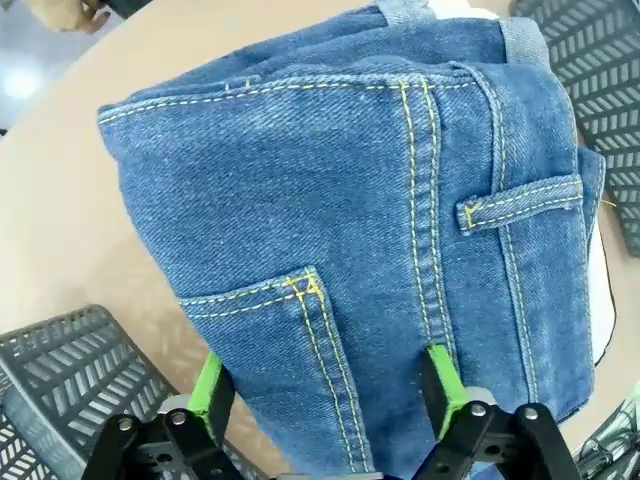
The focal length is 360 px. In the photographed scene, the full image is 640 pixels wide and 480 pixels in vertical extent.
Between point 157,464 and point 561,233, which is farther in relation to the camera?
point 561,233

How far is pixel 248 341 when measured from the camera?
0.363 ft

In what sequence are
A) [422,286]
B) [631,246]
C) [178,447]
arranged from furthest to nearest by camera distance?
1. [631,246]
2. [422,286]
3. [178,447]

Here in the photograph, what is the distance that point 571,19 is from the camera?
0.181m

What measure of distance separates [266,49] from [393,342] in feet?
0.379

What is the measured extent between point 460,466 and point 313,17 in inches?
10.84

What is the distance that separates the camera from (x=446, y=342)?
0.128 metres

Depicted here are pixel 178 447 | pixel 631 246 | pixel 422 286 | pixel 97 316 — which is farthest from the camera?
pixel 631 246

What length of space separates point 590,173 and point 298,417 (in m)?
0.155

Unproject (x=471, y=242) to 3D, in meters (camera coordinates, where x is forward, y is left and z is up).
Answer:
(0.119, -0.053, 0.000)

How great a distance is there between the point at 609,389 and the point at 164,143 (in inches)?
17.69

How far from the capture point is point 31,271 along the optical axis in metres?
0.231

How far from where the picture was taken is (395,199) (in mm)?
109

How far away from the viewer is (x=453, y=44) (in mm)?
113

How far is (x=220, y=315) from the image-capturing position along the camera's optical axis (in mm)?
108

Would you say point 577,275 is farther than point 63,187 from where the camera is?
No

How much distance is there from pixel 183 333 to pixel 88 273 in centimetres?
8.8

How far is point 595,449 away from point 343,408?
68.3 centimetres

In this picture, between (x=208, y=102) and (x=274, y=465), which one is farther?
(x=274, y=465)

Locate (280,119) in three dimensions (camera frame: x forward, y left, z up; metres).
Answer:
(0.090, 0.010, 0.032)

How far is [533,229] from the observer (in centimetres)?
11.9

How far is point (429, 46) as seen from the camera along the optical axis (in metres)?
0.113

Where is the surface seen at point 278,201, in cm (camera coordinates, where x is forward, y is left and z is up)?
(10.0, 1.1, 1.2)
